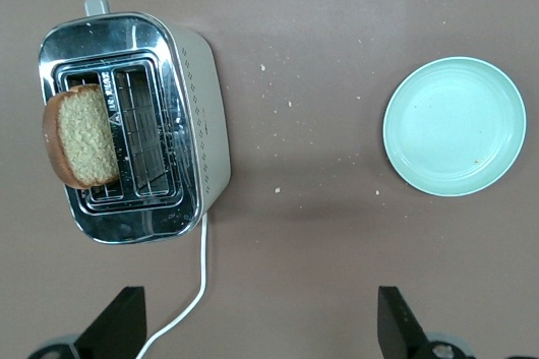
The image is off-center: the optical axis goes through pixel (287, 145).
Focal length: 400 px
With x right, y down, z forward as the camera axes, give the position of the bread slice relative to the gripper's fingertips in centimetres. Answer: (-19.9, -6.2, 23.0)
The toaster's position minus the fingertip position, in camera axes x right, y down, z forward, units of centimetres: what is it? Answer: (-12.7, -14.4, 23.6)
